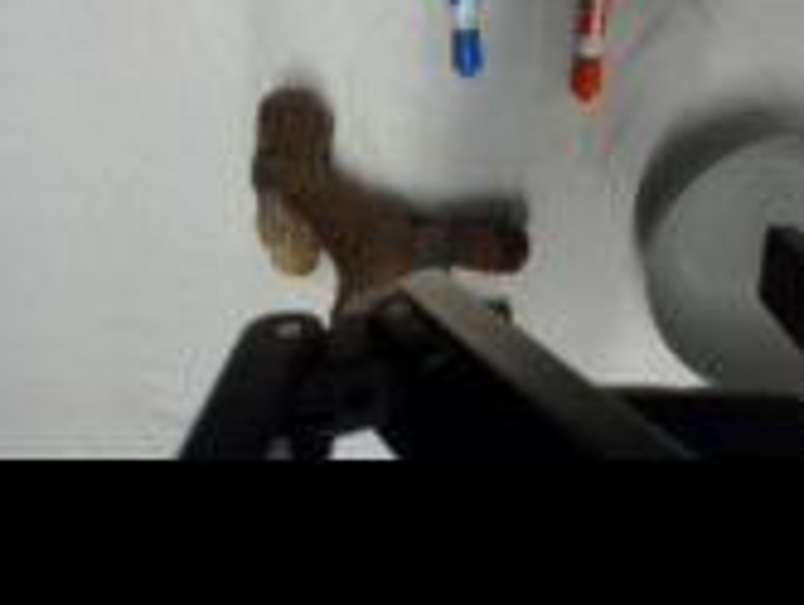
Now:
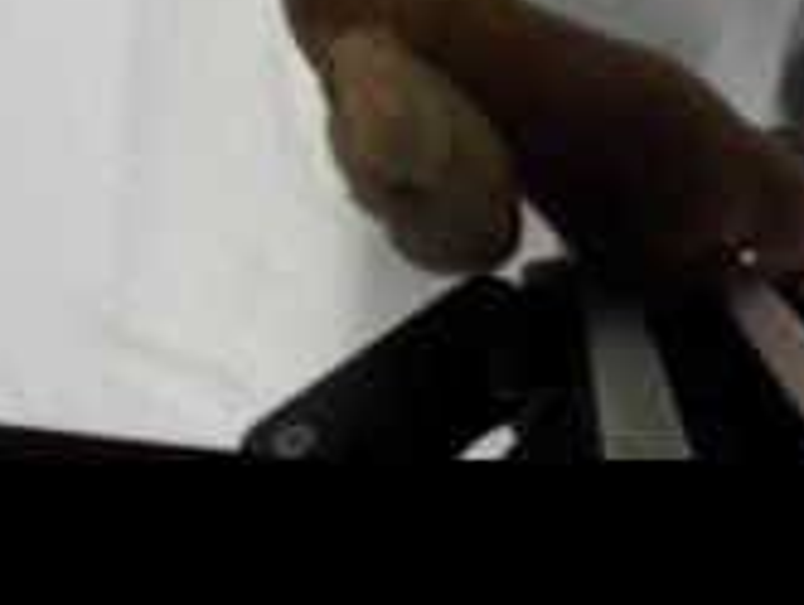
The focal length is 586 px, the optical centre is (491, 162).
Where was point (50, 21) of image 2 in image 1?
[88, 210]
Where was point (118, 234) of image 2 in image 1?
[153, 348]
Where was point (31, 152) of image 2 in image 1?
[86, 297]
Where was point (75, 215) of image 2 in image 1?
[122, 337]
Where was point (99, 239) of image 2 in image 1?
[140, 352]
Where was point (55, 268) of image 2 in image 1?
[113, 372]
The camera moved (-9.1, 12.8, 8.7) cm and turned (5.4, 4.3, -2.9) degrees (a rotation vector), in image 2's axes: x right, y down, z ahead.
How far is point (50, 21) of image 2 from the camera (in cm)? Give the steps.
Same point in image 1: (88, 210)
Lens distortion: small
Corrected for the turn = (88, 210) rotated by (-5.4, -4.3, 2.9) degrees = (11, 247)
Disparity in y = 247 - 21 = 226 px
Pixels from centre = 247 - 162 = 85 px
Depth = (focal length * move down - pixels from centre * move ahead) / disparity = (586 * 12.8 - 85 * 8.7) / 226 = (7500.8 - 739.5) / 226 = 6761.3 / 226 = 29.9 cm
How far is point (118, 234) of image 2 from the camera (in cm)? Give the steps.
Same point in image 1: (153, 348)
Lens distortion: small
Corrected for the turn = (153, 348) rotated by (-5.4, -4.3, 2.9) degrees = (67, 402)
Disparity in y = 402 - 234 = 168 px
Pixels from centre = 402 - 162 = 240 px
Depth = (focal length * move down - pixels from centre * move ahead) / disparity = (586 * 12.8 - 240 * 8.7) / 168 = (7500.8 - 2088) / 168 = 5412.8 / 168 = 32.2 cm
